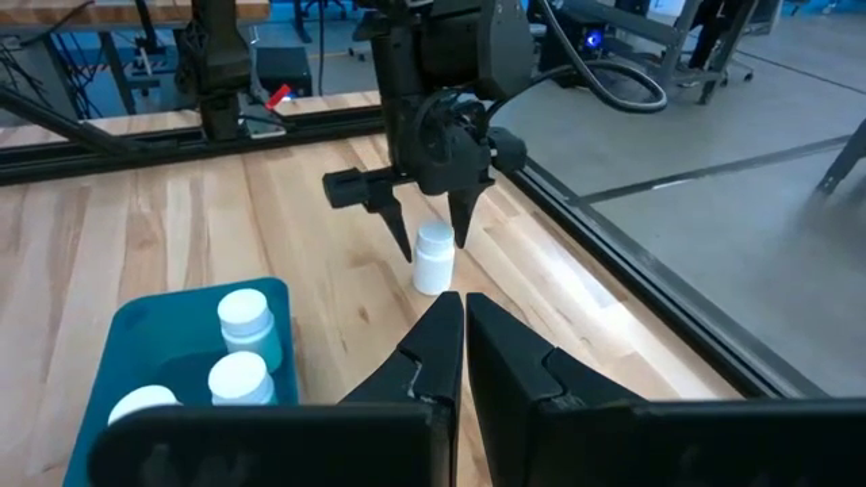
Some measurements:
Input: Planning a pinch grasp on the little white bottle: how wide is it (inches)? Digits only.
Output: 1.5
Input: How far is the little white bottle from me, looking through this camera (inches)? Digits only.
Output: 16.8
